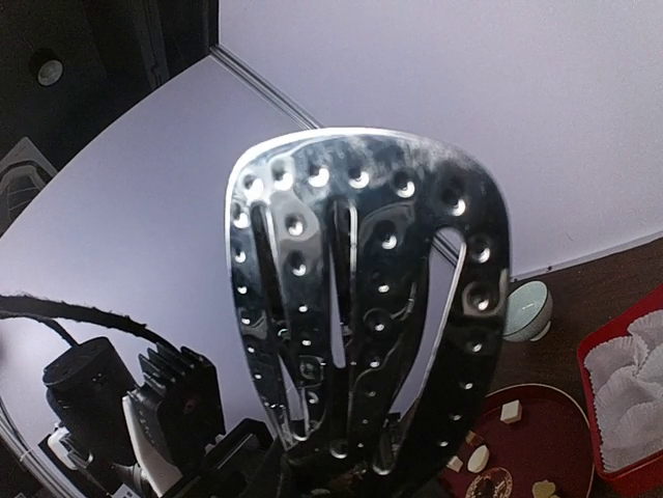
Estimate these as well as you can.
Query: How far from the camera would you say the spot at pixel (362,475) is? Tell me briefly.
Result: I'd estimate 7 centimetres.
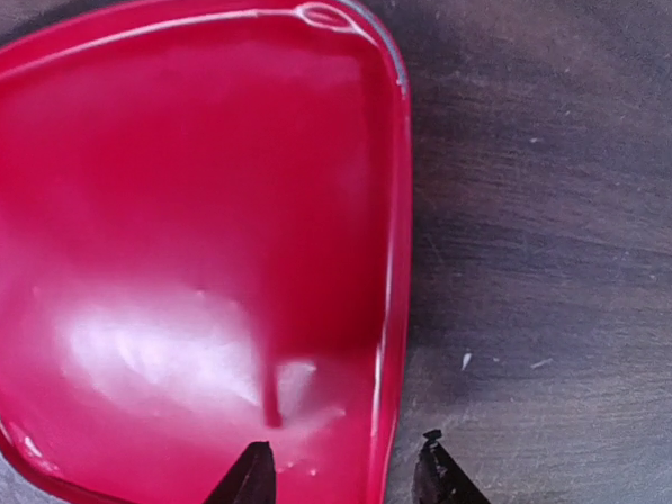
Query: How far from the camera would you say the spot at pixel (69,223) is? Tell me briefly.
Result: I'd estimate 9 centimetres.
